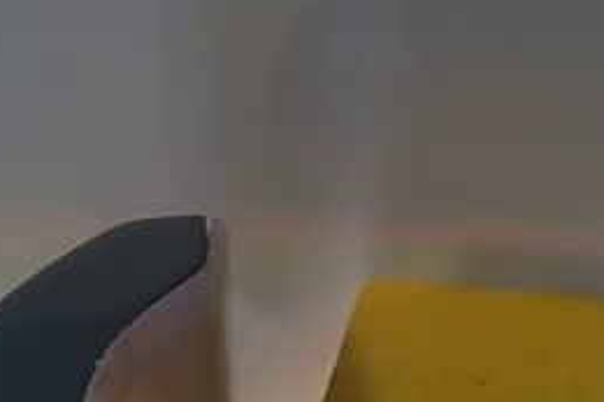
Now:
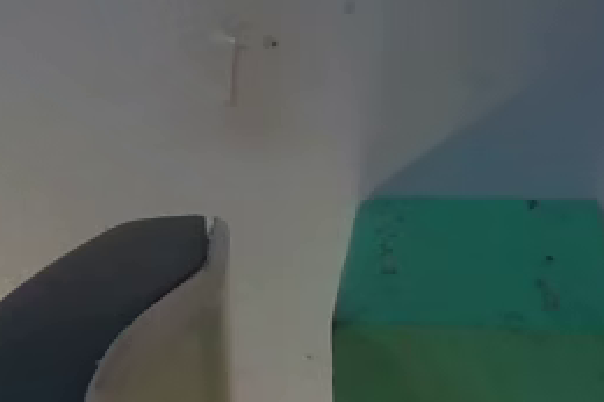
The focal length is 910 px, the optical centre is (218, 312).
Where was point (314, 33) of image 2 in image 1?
out of view
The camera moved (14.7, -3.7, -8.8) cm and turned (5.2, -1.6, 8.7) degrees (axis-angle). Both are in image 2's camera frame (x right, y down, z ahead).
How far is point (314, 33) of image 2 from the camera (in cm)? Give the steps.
In image 1: out of view, so can't triangulate
Estimated depth ≈ 14.4 cm
